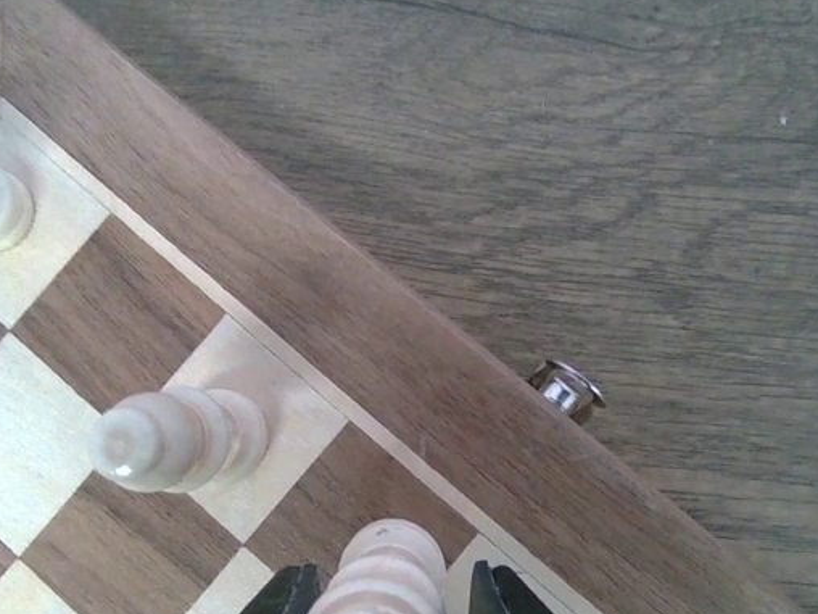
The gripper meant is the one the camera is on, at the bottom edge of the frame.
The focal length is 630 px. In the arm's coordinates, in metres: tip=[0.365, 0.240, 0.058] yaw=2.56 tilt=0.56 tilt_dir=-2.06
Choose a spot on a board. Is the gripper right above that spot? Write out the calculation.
Board: at (49, 598)
Where the gripper would land: (393, 603)
Gap right in the picture ≈ -0.064 m
Gap up in the picture ≈ -0.004 m
Picture right, in the arm's axes = (cos(yaw), sin(yaw)) = (cos(2.56), sin(2.56)) = (-0.836, 0.549)
Picture up, in the arm's axes = (-sin(yaw), cos(yaw)) = (-0.549, -0.836)
Move = gap right * picture right + gap up * picture up = -0.064 * (-0.836, 0.549) + (-0.004) * (-0.549, -0.836) = (0.056, -0.032) m
New position = tip + move = (0.365, 0.240) + (0.056, -0.032) = (0.421, 0.208) m
Length of the move = sqrt(0.056^2 + (-0.032)^2) = 0.064 m
Lined up (within 0.02 m)? 0.064 >= 0.02, so no
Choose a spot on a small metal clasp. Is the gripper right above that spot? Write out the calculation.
Small metal clasp: at (556, 381)
Where the gripper would land: (393, 603)
Gap right in the picture ≈ 0.031 m
Gap up in the picture ≈ 0.037 m
Picture right, in the arm's axes = (cos(yaw), sin(yaw)) = (cos(2.56), sin(2.56)) = (-0.836, 0.549)
Picture up, in the arm's axes = (-sin(yaw), cos(yaw)) = (-0.549, -0.836)
Move = gap right * picture right + gap up * picture up = 0.031 * (-0.836, 0.549) + 0.037 * (-0.549, -0.836) = (-0.046, -0.014) m
New position = tip + move = (0.365, 0.240) + (-0.046, -0.014) = (0.319, 0.226) m
Length of the move = sqrt((-0.046)^2 + (-0.014)^2) = 0.048 m
Lined up (within 0.02 m)? 0.048 >= 0.02, so no
